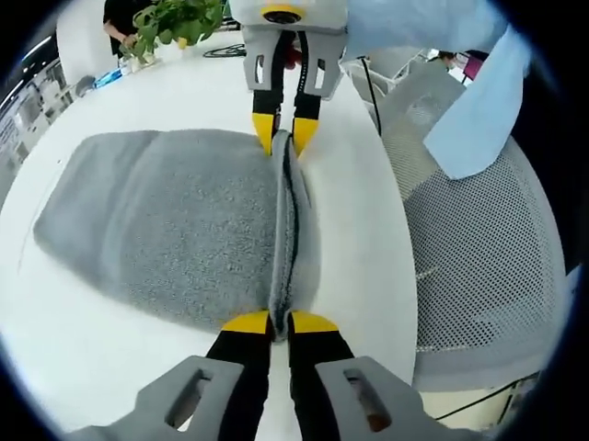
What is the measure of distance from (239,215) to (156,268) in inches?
2.89

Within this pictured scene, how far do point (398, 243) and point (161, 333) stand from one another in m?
0.217

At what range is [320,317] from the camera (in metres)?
0.095

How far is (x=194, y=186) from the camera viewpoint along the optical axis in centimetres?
14.5

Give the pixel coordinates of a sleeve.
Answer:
(469,110)

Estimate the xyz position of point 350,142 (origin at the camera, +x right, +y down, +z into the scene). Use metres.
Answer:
(0.082, -0.107, 0.230)

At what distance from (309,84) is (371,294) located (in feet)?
0.594

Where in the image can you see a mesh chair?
(479, 266)

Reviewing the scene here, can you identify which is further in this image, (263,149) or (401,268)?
(263,149)

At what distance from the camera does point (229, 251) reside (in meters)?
0.128

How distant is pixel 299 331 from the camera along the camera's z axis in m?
0.082

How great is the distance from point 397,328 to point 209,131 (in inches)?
10.26

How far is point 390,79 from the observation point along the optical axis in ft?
2.622

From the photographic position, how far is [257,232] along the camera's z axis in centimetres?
13.7

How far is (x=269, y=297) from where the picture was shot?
122mm

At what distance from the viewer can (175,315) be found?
0.105 m

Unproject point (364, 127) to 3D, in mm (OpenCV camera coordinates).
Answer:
(121, -152, 261)

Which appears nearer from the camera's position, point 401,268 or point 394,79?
point 401,268

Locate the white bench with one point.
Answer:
(83, 367)

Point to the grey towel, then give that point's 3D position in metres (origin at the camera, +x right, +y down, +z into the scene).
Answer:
(175, 220), at (-0.084, -0.003, 0.130)

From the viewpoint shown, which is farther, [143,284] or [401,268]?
[401,268]

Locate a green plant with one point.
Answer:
(175, 23)
